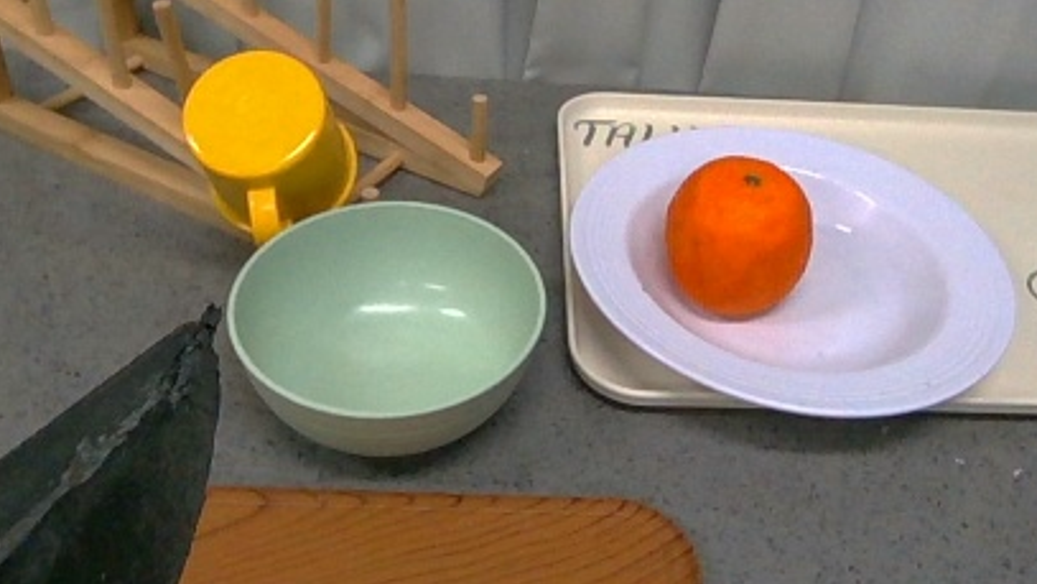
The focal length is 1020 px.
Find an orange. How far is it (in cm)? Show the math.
Location: (735, 218)
Endpoints: (738, 156), (738, 317)
Size in the image = 317 - 156 = 161 px
Physical size: about 8.1 cm
Depth = focal length * physical size / size in the image = 1020 * 8.1 / 161 = 51.3 cm
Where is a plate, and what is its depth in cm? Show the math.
Location: (893, 325)
Endpoints: (574, 209), (1010, 334)
Size in the image = sqrt((1010 - 574)^2 + (334 - 209)^2) = 454 px
Physical size: about 22.8 cm
Depth = focal length * physical size / size in the image = 1020 * 22.8 / 454 = 51.2 cm
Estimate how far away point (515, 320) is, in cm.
46.3
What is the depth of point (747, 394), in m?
0.451
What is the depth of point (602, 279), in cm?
50.4
